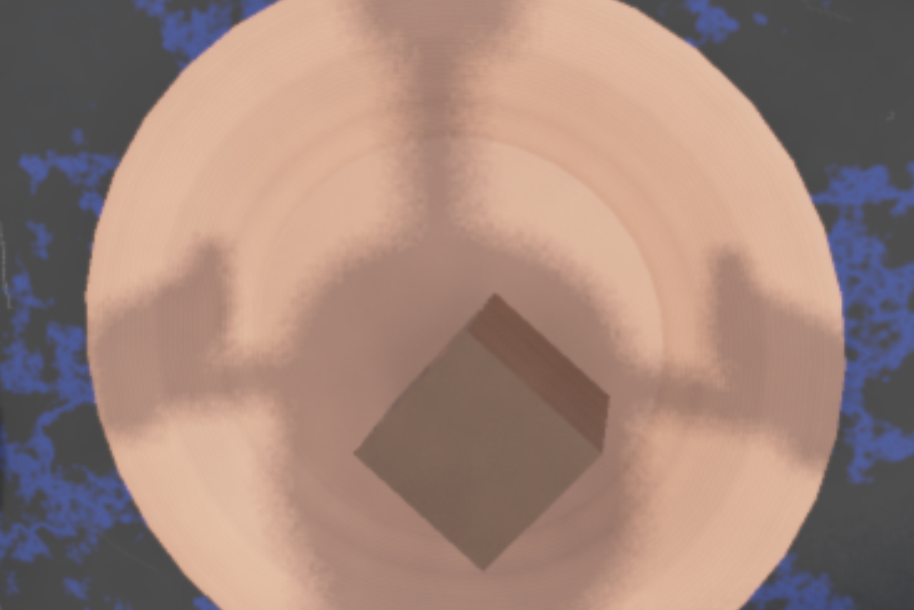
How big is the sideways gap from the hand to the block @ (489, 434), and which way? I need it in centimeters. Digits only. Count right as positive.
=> 0.3
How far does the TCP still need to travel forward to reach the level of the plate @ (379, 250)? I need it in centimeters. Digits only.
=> 13.5
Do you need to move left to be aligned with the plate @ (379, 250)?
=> Yes
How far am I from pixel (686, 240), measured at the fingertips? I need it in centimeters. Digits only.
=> 13.4
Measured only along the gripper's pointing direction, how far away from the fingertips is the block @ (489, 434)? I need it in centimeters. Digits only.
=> 8.3
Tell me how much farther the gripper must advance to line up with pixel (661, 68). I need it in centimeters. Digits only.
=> 12.9
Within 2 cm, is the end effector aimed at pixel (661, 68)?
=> No
